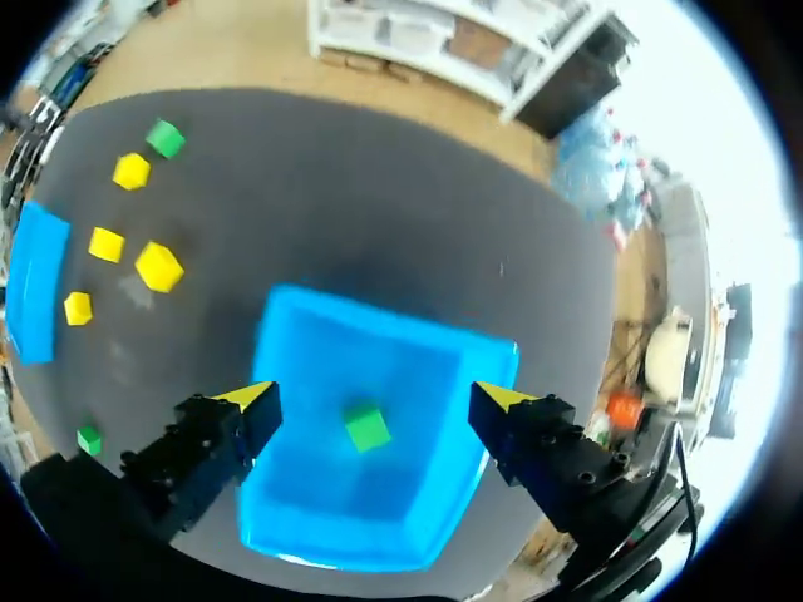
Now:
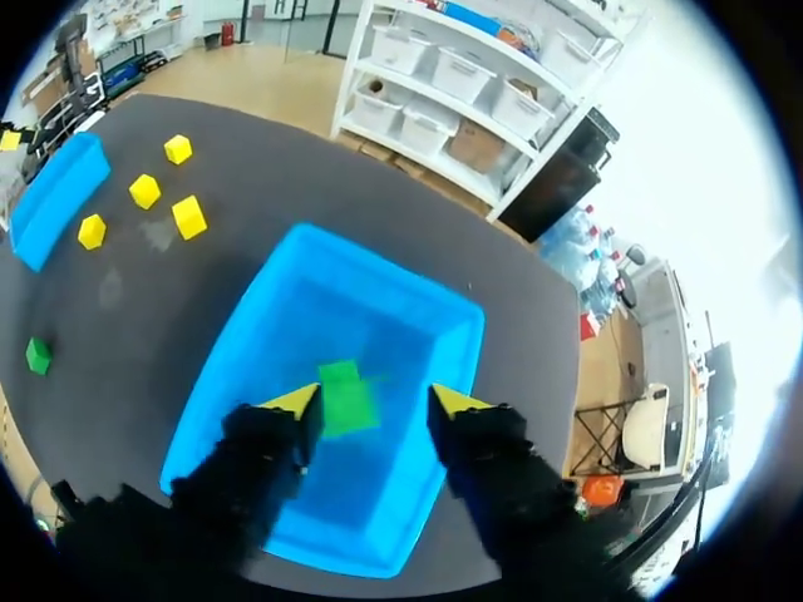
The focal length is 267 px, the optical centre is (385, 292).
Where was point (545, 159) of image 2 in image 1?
[558, 61]
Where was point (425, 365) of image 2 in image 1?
[454, 377]
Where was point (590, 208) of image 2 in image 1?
[611, 111]
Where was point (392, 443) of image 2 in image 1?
[426, 449]
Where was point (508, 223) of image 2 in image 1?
[524, 121]
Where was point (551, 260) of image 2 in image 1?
[573, 165]
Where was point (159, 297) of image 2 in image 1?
[170, 361]
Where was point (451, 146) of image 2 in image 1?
[449, 45]
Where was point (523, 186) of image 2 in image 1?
[537, 86]
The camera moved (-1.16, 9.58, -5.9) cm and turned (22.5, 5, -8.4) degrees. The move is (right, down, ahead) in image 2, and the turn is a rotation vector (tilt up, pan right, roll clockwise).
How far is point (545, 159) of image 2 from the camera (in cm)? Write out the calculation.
Match in image 1: (558, 61)
Lens distortion: too large to triangulate
Depth ≈ 102.3 cm
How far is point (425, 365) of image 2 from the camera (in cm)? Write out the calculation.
Match in image 1: (454, 377)
Lens distortion: small
Corrected for the turn = (454, 377) rotated by (-22.5, -5, 8.4) degrees = (419, 524)
Shift in y = 524 - 365 = 159 px
Pixels from centre = 524 - 292 = 232 px
Depth = (focal length * move down - pixels from centre * move ahead) / shift = (267 * 9.58 - 232 * (-5.9)) / 159 = (2557.86 - (-1368.8)) / 159 = 3926.66 / 159 = 24.7 cm
